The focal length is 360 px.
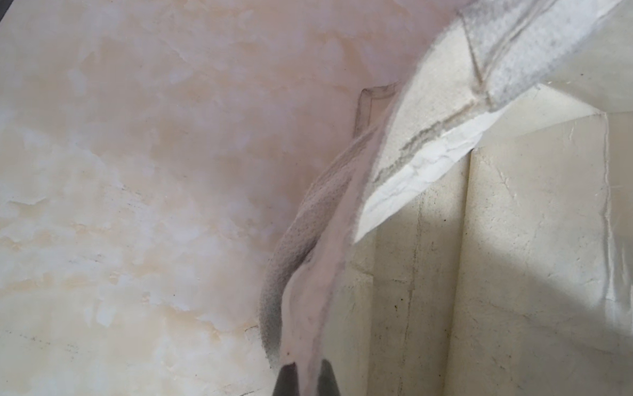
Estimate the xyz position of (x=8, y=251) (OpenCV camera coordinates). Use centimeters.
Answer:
(-23.7, 3.8, 26.5)

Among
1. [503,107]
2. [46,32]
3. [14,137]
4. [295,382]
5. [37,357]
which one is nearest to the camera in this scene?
[295,382]

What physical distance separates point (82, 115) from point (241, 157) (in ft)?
0.46

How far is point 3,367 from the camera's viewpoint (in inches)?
9.91

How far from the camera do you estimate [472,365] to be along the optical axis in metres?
0.32

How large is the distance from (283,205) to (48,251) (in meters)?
0.19

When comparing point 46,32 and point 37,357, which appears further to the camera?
point 46,32

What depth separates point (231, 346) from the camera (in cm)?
29.9

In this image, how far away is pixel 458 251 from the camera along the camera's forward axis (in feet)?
1.17

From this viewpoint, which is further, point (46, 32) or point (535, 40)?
point (46, 32)

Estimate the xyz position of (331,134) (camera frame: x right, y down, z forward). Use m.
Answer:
(0.015, -0.061, 0.367)

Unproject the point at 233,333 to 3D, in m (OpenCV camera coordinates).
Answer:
(-0.071, 0.106, 0.302)

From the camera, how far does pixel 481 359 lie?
1.030ft

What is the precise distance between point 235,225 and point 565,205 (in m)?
0.27

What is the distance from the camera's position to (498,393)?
11.78 inches

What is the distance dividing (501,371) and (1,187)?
424mm

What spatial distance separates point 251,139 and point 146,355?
0.19 metres

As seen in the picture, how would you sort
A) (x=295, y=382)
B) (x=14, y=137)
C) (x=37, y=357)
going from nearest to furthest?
(x=295, y=382), (x=37, y=357), (x=14, y=137)

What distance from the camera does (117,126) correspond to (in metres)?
0.31

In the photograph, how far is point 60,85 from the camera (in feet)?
0.98

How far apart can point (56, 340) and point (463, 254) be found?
0.35m

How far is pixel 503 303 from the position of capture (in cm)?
31.4

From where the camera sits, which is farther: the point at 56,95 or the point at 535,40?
the point at 56,95
